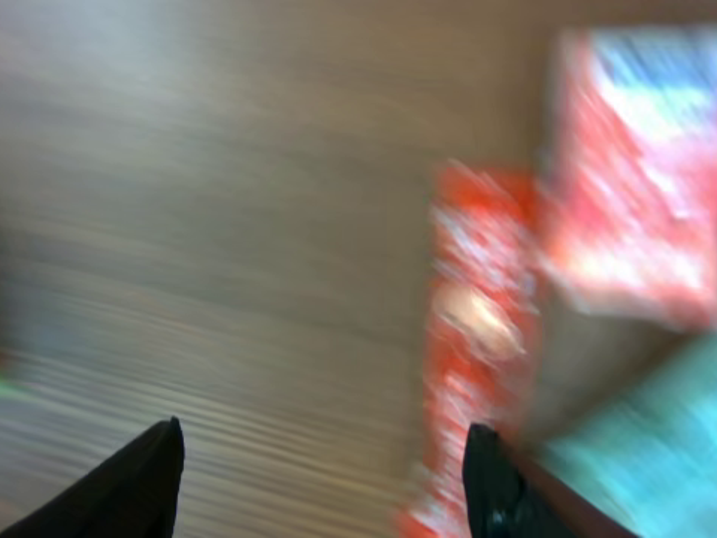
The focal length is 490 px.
real distance the surface at (53, 166) to the surface at (208, 201) ... 8 cm
lens-to-surface at (59, 175) distance ... 21 cm
lens-to-surface at (208, 201) distance ... 20 cm
spatial distance the surface at (67, 334) to the surface at (336, 283) ... 14 cm
range to the surface at (53, 166) ... 21 cm
the surface at (106, 124) → the surface at (59, 175) length ... 3 cm
lens-to-surface at (196, 177) distance ... 20 cm
range to the surface at (67, 334) ... 22 cm
